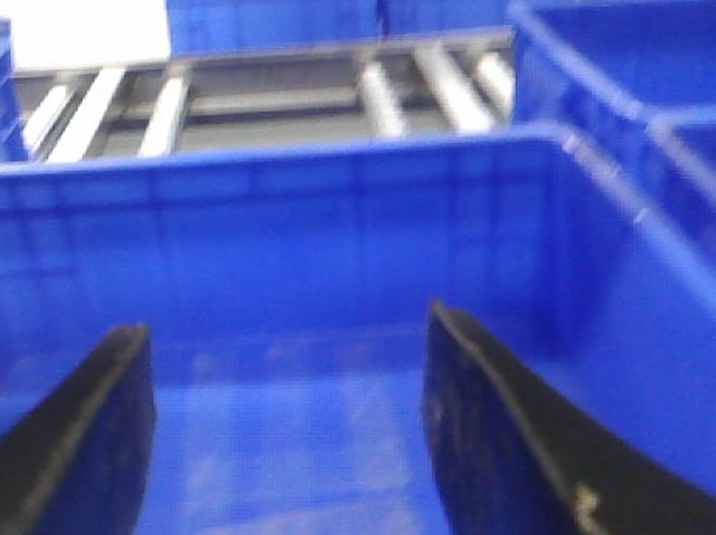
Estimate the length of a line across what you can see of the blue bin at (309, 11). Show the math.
Actual size ~ 41.9 cm
Opposite edges: (169, 22), (374, 9)
Size in pixels = sqrt((374 - 169)**2 + (22 - 9)**2) = 205 px
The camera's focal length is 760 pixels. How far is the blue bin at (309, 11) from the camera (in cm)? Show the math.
Depth = focal length * actual size / size in pixels = 760 * 41.9 / 205 = 155.3 cm
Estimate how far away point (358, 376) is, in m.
0.541
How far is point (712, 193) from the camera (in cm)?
42.4
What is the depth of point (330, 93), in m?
1.202
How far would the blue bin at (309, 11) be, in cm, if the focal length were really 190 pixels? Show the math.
Depth = focal length * actual size / size in pixels = 190 * 41.9 / 205 = 38.8 cm
